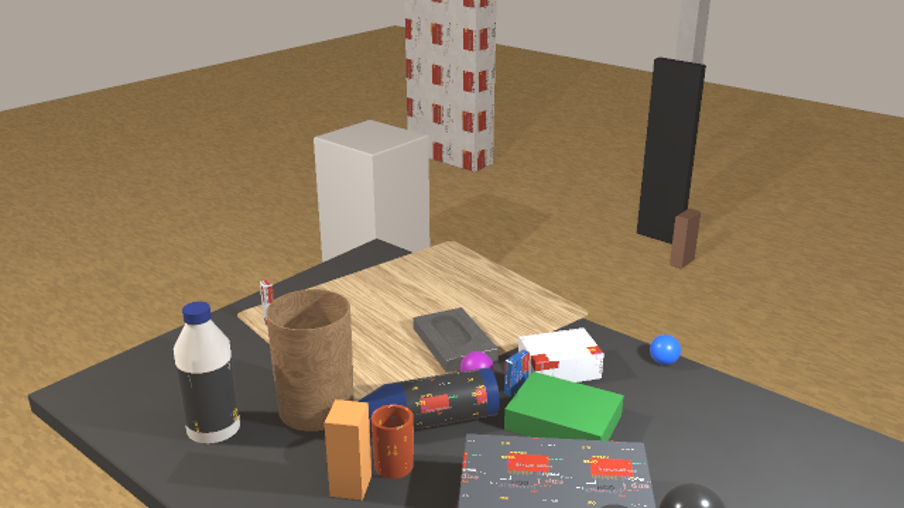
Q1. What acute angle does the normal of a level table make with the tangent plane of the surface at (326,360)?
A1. 1 degree

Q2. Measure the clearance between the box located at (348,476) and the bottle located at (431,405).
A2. 0.05 m

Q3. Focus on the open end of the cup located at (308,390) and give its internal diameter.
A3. 0.09 m

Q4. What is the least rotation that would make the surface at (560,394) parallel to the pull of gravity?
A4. 90 degrees

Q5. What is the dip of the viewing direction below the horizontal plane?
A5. 26 degrees

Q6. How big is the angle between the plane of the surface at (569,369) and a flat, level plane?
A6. 90 degrees

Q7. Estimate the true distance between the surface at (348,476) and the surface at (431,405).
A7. 0.14 m

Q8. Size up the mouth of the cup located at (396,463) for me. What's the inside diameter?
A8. 0.04 m

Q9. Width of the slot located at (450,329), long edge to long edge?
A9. 0.04 m

